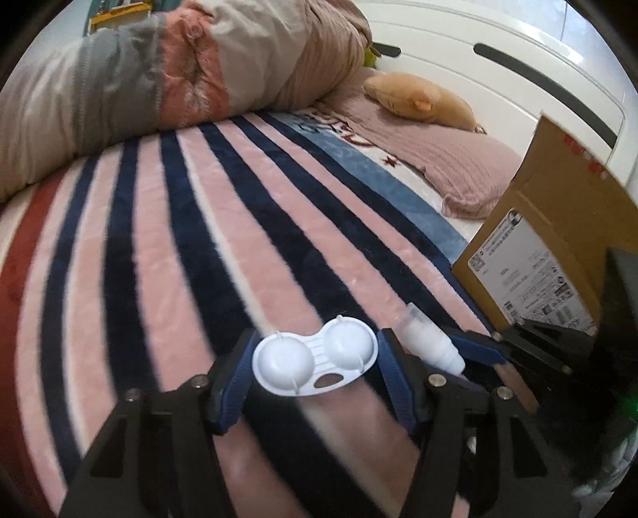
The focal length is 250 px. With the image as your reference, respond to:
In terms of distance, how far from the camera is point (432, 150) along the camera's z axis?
330 millimetres

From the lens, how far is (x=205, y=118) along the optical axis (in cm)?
34.0

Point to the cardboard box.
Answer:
(558,222)

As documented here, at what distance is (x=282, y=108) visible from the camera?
17.86 inches

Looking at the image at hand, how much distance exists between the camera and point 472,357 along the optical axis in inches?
5.42

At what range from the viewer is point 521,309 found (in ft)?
0.50

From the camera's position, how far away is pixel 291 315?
15.2 cm

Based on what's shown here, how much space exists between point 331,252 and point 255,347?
0.11 metres

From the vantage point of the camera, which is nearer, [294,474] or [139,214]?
[294,474]

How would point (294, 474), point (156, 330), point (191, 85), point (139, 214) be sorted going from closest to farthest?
1. point (294, 474)
2. point (156, 330)
3. point (139, 214)
4. point (191, 85)

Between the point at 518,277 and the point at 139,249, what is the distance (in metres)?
0.30

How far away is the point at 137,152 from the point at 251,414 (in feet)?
1.22

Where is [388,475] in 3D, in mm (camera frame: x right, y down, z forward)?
(38, 113, 95)

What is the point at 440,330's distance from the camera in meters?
0.14

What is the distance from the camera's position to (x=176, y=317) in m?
0.13

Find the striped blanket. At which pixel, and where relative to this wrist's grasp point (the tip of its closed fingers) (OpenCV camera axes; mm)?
(199, 238), offset (-94, -59, 45)

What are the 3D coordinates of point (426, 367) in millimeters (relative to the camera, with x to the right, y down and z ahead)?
(44, 40, 88)

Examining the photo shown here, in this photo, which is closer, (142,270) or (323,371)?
(323,371)

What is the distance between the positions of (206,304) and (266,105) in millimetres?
464
